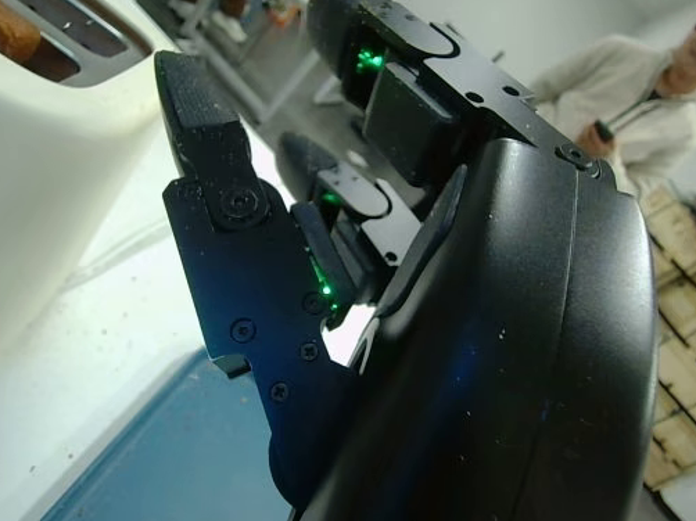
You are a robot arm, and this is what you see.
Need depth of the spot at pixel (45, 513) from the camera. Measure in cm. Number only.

19.3

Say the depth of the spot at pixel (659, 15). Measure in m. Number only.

2.484

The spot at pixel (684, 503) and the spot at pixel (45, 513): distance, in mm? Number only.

3672

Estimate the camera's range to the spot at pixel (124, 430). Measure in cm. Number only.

23.6

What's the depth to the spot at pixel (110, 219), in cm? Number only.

31.8

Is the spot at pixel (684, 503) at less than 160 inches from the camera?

yes

